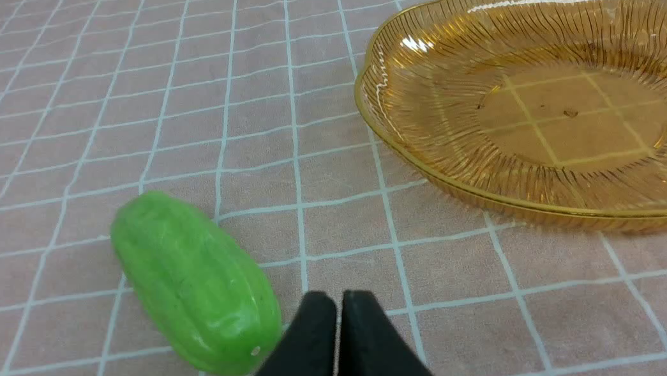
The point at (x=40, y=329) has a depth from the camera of 277 mm.
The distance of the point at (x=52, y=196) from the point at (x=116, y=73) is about 143 mm.
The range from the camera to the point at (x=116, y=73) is 459 mm.
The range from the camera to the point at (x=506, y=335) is 230 mm.
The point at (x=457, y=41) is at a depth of 385 mm.
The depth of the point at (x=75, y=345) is 266 mm.
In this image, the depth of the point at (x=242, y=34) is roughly 479 mm.
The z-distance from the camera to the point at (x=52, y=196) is 353 mm.
